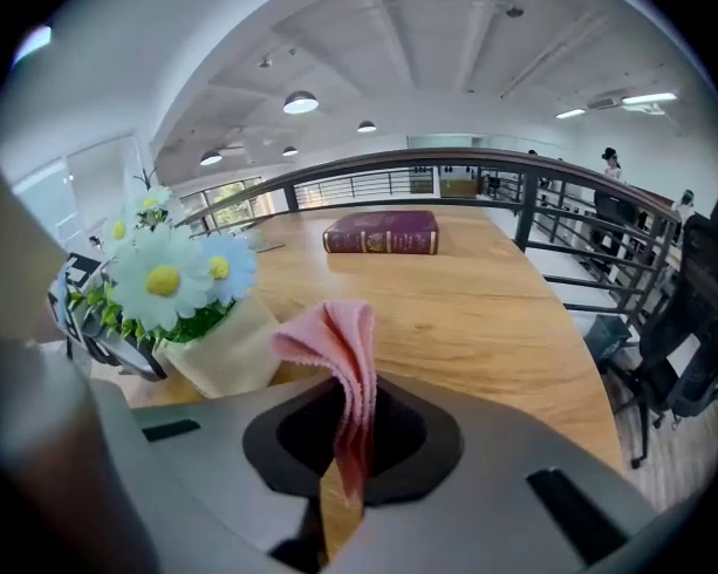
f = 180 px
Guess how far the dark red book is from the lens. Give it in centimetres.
31.1 cm
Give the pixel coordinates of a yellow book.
This image doesn't seem to have a yellow book in it.
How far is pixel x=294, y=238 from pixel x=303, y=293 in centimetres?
30.0 cm
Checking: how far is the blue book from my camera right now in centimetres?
I can't answer that: there isn't a blue book in the photo.
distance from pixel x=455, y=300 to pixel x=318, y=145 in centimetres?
646.4 cm
